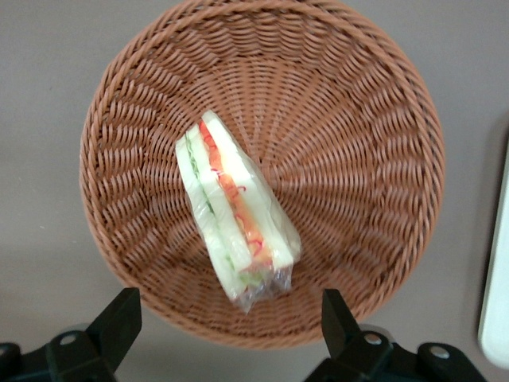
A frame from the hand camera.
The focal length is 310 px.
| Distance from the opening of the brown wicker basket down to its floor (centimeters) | 4.5 cm |
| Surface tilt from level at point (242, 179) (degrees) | 38° |
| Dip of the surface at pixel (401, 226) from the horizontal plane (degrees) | 60° |
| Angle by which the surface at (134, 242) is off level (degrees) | 59° |
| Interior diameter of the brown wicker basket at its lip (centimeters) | 27.4 cm |
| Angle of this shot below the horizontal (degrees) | 80° |
